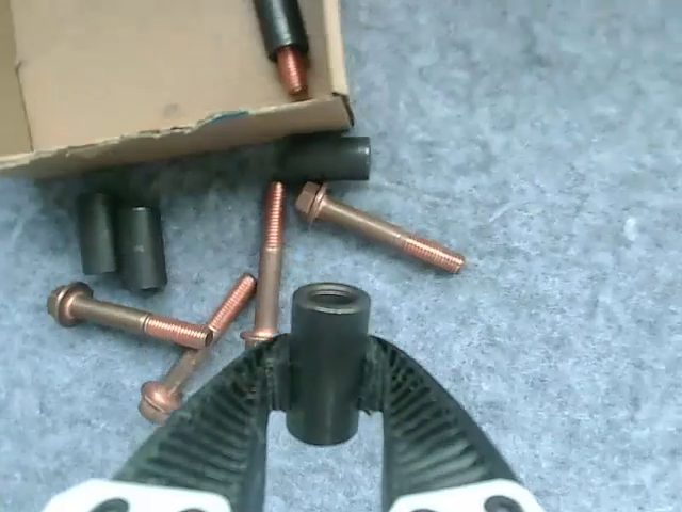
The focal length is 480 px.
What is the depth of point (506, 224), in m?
0.20
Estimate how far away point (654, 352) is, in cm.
20.3
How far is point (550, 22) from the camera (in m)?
0.20
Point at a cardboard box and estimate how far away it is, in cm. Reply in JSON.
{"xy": [180, 132], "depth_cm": 16.6}
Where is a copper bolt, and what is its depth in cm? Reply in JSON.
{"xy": [378, 226], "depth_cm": 20.2}
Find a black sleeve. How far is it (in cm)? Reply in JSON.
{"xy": [328, 319], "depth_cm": 10.2}
